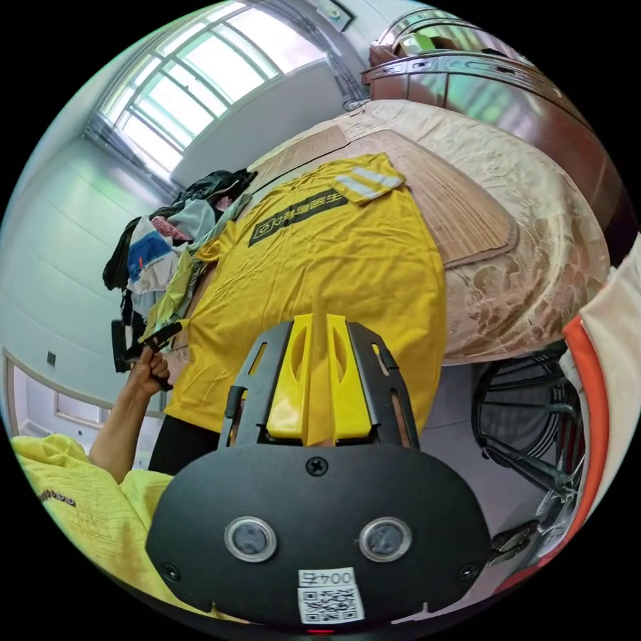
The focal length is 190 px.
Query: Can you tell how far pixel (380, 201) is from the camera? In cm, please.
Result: about 32.8 centimeters
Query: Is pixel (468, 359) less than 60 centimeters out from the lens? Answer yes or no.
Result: yes
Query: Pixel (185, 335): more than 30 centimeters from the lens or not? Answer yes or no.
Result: yes
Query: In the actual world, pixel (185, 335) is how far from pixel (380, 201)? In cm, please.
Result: about 68.1 centimeters
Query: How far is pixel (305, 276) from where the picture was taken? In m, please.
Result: about 0.337 meters
